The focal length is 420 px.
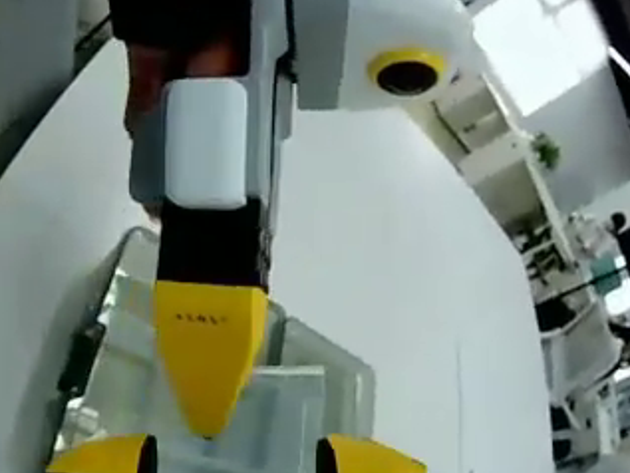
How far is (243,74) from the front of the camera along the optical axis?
10.1 cm

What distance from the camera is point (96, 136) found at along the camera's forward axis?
0.874 feet

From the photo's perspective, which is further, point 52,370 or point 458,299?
point 458,299

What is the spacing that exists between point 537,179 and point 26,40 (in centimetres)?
386.9

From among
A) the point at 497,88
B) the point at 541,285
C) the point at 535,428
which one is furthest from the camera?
the point at 497,88

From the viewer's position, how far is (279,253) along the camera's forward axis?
0.360m

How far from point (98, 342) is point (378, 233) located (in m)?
0.392

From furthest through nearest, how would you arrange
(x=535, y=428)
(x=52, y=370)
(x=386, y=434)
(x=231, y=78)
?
(x=535, y=428), (x=386, y=434), (x=52, y=370), (x=231, y=78)

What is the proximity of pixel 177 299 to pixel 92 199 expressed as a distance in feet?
0.609

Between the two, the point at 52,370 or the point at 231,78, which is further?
the point at 52,370

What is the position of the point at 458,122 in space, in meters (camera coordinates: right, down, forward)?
(1.671, -1.293, 4.521)

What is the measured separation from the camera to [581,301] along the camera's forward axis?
126.84 inches

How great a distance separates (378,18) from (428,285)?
496 mm

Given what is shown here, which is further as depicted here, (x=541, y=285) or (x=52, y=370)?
(x=541, y=285)

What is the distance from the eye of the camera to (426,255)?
23.85 inches

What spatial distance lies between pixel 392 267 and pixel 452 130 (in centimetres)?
454.2

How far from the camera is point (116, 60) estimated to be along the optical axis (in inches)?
12.26

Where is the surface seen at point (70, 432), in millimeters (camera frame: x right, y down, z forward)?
(-101, 84, 142)

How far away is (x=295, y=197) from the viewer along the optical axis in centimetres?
41.4

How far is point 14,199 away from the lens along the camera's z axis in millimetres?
202

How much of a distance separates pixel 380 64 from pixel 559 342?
89.55 inches

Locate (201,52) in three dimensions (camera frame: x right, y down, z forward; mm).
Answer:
(-28, -49, 101)

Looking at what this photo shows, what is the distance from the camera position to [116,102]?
29.3 cm
